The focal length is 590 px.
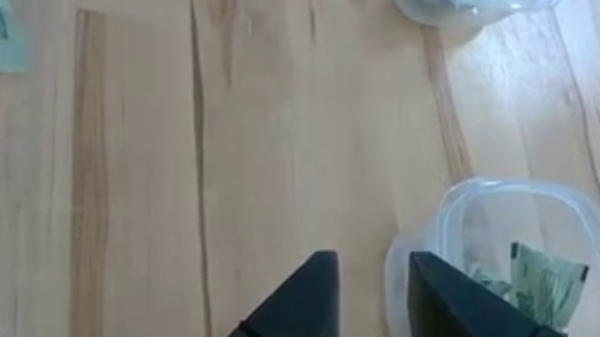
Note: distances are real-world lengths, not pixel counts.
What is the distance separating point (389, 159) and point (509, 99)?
0.093 m

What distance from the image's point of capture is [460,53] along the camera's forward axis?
308mm

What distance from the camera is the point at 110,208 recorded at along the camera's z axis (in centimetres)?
20.6

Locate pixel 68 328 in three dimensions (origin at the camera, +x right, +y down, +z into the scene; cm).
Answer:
(-7.2, 5.0, 18.8)

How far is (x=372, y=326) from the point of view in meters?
0.234

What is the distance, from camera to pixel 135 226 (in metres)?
0.207

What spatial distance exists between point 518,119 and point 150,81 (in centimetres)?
19.2

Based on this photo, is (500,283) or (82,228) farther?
(500,283)

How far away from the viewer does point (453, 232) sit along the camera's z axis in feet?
0.696

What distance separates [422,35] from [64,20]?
168mm

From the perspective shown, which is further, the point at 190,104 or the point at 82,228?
the point at 190,104

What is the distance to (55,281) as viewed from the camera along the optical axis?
19.1 cm

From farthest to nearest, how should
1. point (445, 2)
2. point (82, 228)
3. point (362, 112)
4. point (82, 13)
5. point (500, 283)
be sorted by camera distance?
1. point (445, 2)
2. point (362, 112)
3. point (500, 283)
4. point (82, 13)
5. point (82, 228)

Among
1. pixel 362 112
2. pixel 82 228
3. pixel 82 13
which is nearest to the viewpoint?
pixel 82 228

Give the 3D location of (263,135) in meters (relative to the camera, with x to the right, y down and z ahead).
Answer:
(-0.014, -0.013, 0.241)

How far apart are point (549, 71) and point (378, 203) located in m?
0.155

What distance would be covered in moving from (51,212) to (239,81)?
3.49 inches

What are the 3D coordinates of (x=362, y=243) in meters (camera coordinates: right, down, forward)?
(0.026, 0.031, 0.245)

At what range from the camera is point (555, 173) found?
31.1 cm

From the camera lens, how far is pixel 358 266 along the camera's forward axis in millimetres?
240

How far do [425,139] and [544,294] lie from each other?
88mm

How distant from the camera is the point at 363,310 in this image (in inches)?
9.24

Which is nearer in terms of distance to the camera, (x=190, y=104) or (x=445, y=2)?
(x=190, y=104)
